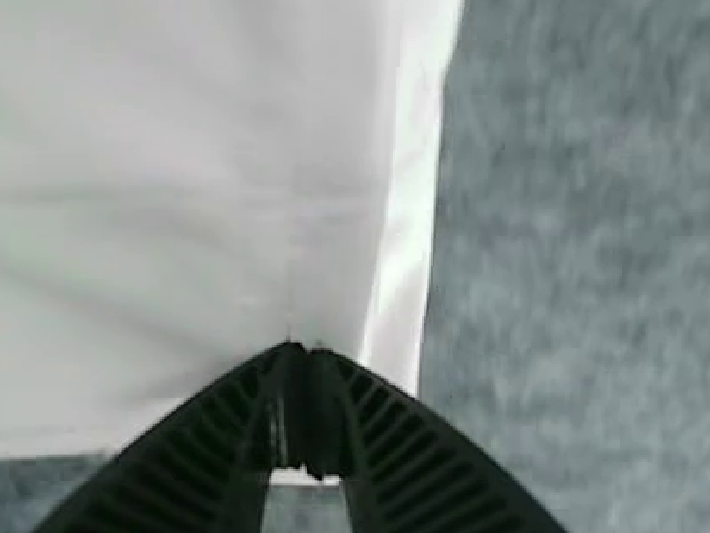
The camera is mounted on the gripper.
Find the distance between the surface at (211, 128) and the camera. 11.7 cm.
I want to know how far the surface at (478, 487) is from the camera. 9.5 cm.
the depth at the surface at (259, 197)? 12.3 cm.
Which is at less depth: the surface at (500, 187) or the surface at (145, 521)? The surface at (145, 521).
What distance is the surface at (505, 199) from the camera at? 12.6 cm.
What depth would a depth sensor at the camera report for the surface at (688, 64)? 11.4 cm.
